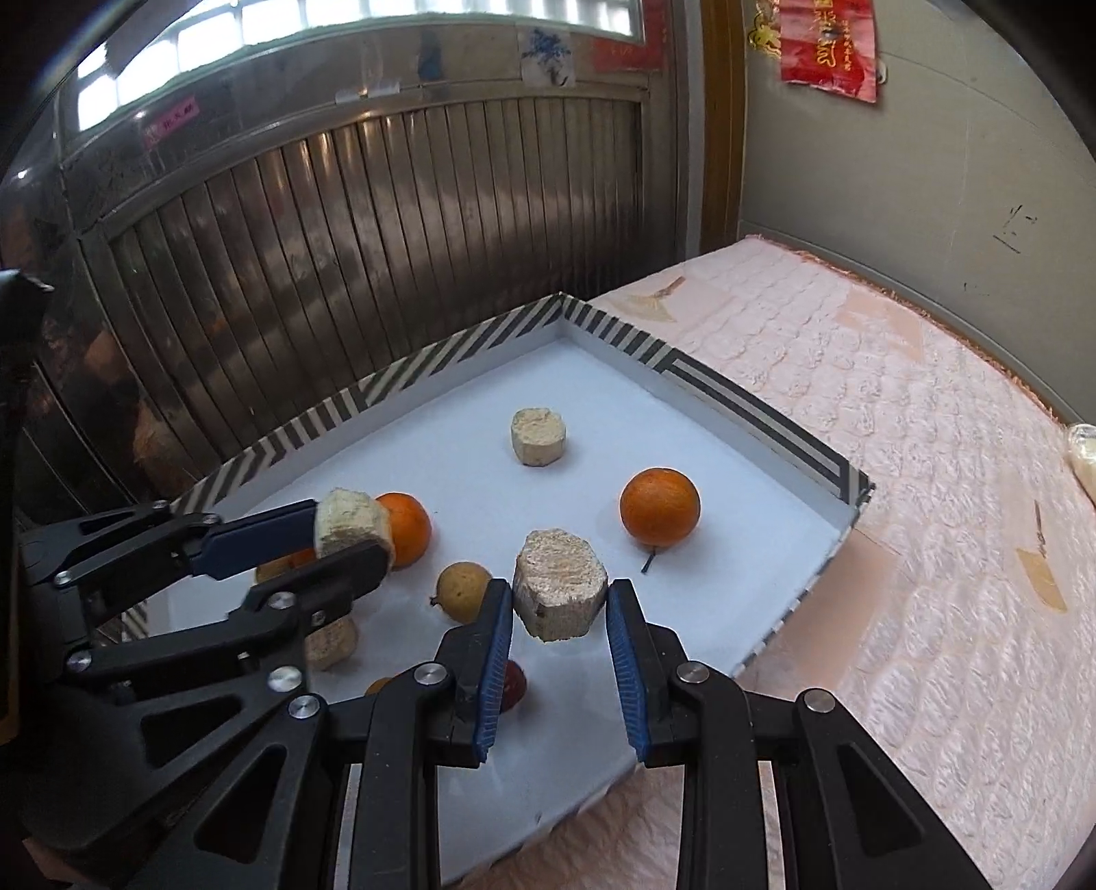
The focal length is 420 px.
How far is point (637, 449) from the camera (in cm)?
21.3
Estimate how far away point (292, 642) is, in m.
0.08
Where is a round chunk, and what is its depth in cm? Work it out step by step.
Pixel: (538, 434)
Edge pixels: (538, 408), (538, 466)
Size in pixels = 466 - 408 = 58 px
True size ~ 3.0 cm
Depth = focal length * true size / size in pixels = 420 * 3.0 / 58 = 21.7 cm
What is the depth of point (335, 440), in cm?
22.3
